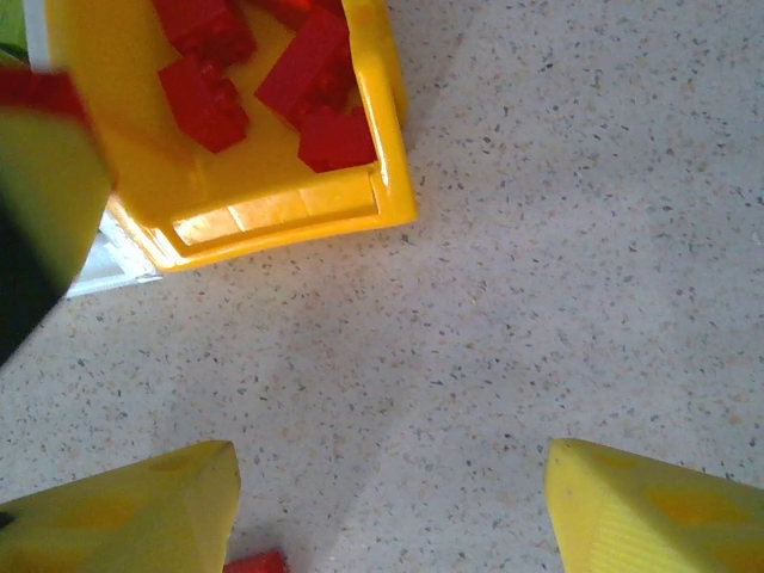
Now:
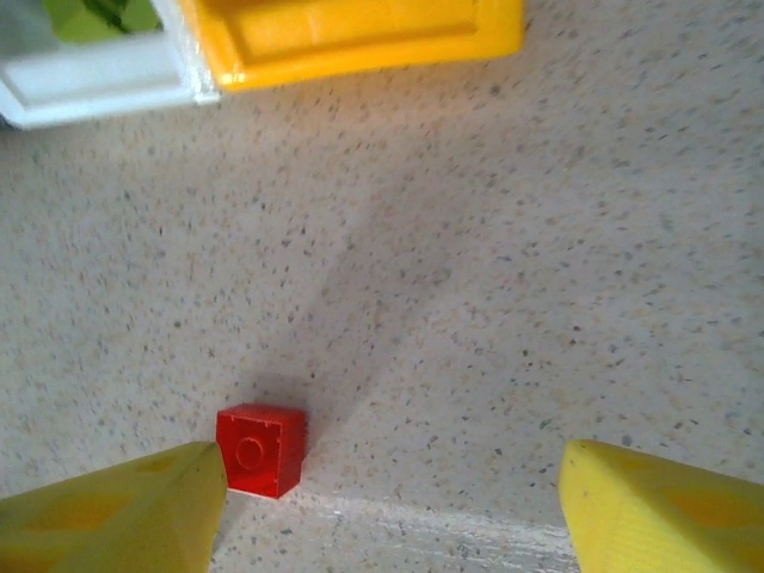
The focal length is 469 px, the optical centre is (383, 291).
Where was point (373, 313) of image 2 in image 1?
[331, 446]
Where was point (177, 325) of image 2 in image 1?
hidden
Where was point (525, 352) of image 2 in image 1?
[468, 462]
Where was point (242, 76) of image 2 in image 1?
[180, 261]
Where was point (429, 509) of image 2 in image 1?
out of view
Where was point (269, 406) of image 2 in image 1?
[248, 547]
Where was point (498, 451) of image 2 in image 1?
[461, 555]
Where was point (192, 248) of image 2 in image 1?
[153, 406]
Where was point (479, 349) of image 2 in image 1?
[429, 465]
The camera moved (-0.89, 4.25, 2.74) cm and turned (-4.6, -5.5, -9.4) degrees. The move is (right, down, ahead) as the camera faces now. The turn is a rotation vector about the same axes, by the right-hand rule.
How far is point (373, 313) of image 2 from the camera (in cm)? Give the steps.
Same point in image 1: (331, 446)
Lens distortion: small
Without the rotation = (331, 446) rotated by (4.6, 5.5, 9.4) degrees = (356, 398)
Shift in y = 398 - 313 = 85 px
Pixels from centre = 398 - 291 = 107 px
Depth = (focal length * move down - pixels from centre * move ahead) / shift = (469 * 4.25 - 107 * 2.74) / 85 = (1993.25 - 293.18) / 85 = 1700.07 / 85 = 20.0 cm
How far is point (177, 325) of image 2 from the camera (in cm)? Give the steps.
Same point in image 1: hidden, so can't triangulate
Depth: about 23.0 cm
